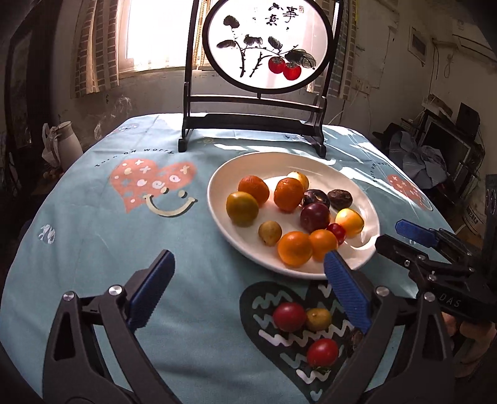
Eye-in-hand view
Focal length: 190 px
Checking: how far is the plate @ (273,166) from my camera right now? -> 0.349 m
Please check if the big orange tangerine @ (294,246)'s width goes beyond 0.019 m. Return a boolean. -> true
